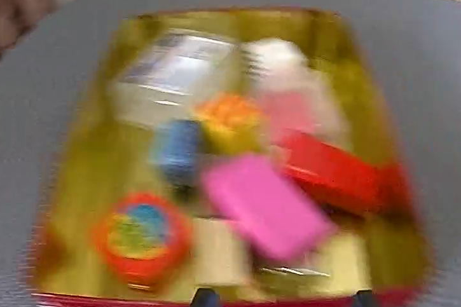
**In standard pixel coordinates, does the pink block @ 266,210 have a smaller x-coordinate than the orange round tape measure?**
no

**If the red block @ 336,168 is tapped gently on its left side as the camera sees it, so it shifts a bit, are the pink block @ 266,210 and the red block @ 336,168 further apart or closer together afterwards?**
further apart

**From the camera's view, would pushing the red block @ 336,168 on its right side make it slide toward the orange round tape measure?**
yes

